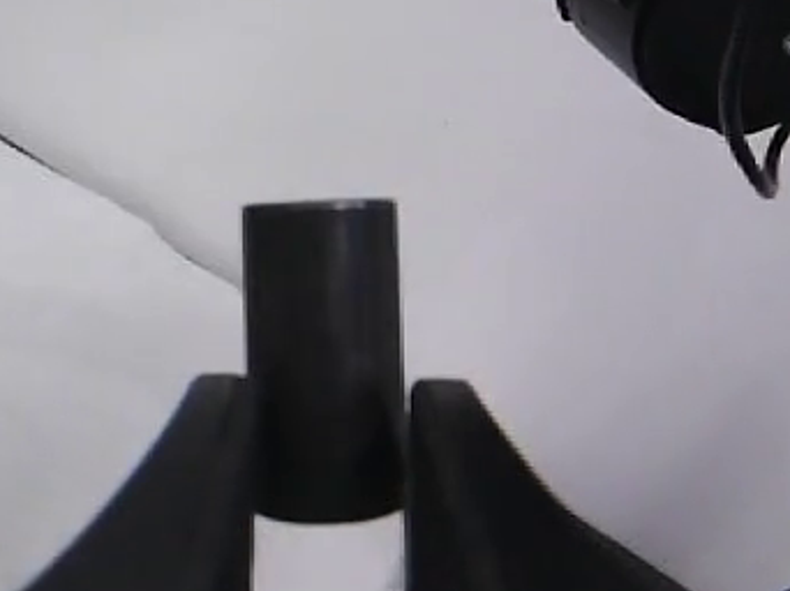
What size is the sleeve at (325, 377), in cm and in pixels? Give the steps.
True size ≈ 3.2 cm
Edge pixels: (318, 200), (331, 523)
Apparent size = √((331 - 318)² + (523 - 200)²) = 323 px
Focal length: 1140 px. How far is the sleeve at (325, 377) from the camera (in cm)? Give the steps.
Distance from the camera = focal length × true size / apparent size = 1140 × 3.2 / 323 = 11.3 cm
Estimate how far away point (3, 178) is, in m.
0.774
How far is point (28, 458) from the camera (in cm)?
54.2
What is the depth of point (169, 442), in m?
0.098
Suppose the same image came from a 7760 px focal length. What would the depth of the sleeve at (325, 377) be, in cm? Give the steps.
Distance from the camera = focal length × true size / apparent size = 7760 × 3.2 / 323 = 76.9 cm
